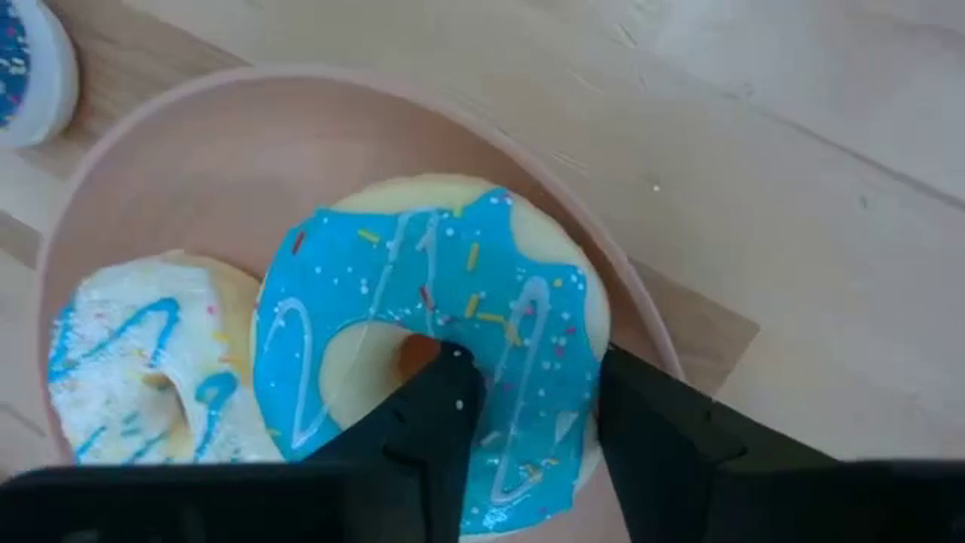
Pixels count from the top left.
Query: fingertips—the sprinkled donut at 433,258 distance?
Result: approx. 3.3 centimetres
